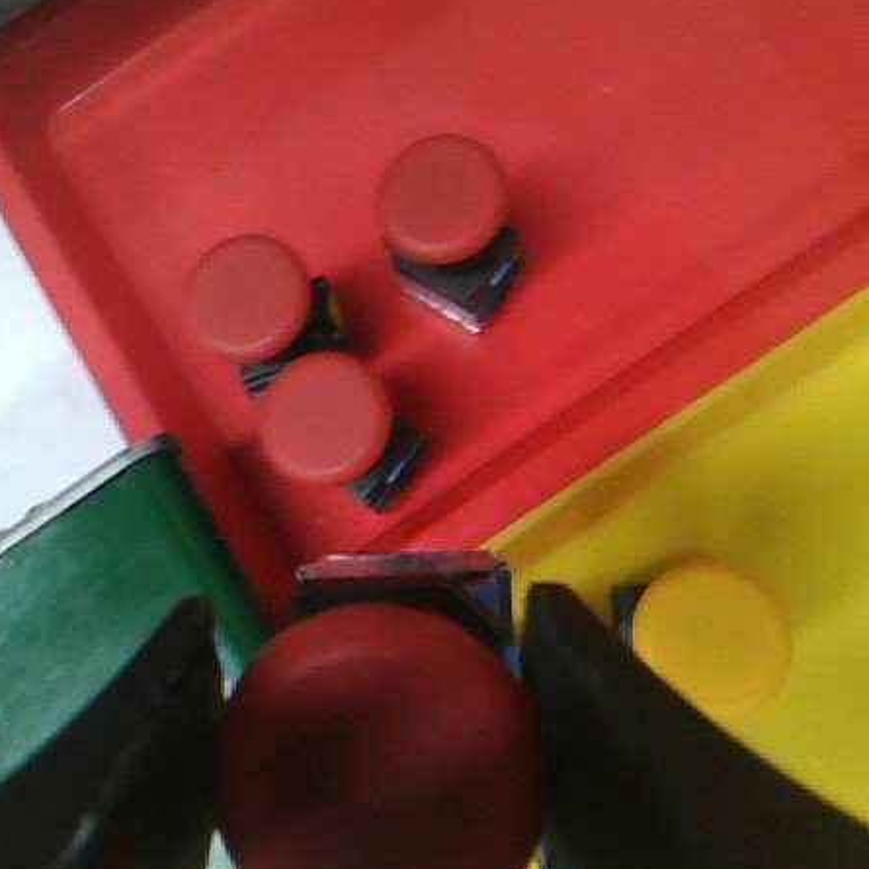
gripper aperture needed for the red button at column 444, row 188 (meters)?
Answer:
0.04 meters
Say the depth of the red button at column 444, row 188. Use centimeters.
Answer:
27 centimeters
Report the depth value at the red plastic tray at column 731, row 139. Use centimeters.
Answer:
34 centimeters
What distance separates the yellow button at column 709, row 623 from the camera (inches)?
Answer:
9 inches
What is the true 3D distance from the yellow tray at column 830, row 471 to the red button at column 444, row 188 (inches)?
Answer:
6 inches
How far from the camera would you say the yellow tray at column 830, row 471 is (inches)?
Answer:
12 inches
